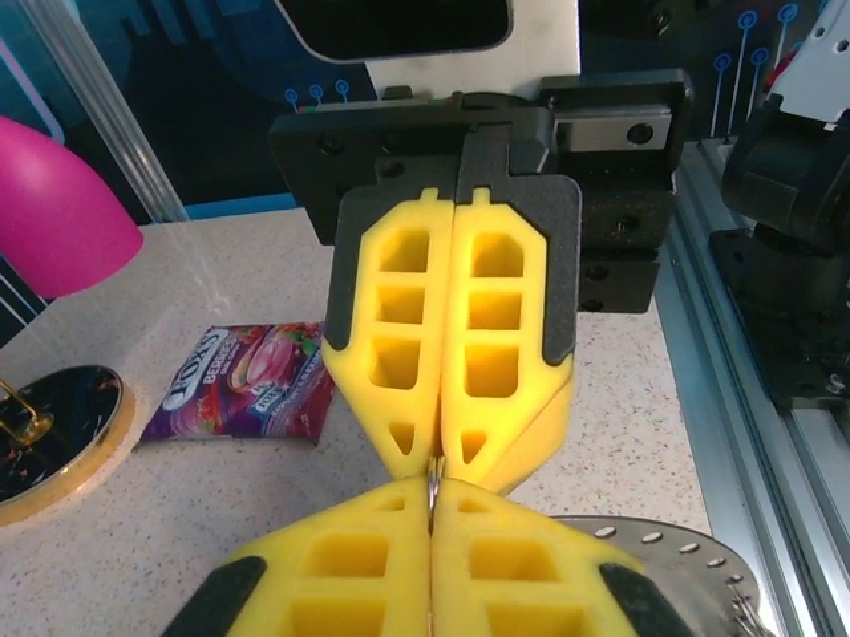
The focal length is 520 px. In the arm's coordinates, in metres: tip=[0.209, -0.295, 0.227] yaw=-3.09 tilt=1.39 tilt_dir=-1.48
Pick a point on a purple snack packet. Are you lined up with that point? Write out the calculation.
Purple snack packet: at (253, 381)
Spot straight below the gripper: below the image
Gap right in the image ≈ -0.184 m
Gap up in the image ≈ 0.239 m
Image right, in the arm's axes = (cos(yaw), sin(yaw)) = (cos(-3.09), sin(-3.09)) = (-0.999, -0.052)
Image up, in the arm's axes = (-sin(yaw), cos(yaw)) = (0.052, -0.999)
Move = gap right × image right + gap up × image up = -0.184 × (-0.999, -0.052) + 0.239 × (0.052, -0.999) = (0.196, -0.229) m
Goal = tip + move = (0.209, -0.295) + (0.196, -0.229) = (0.405, -0.524) m
Length of the move = √(0.196² + (-0.229)²) = 0.301 m
Lined up (within 0.02 m)? 0.301 ≥ 0.02, so no
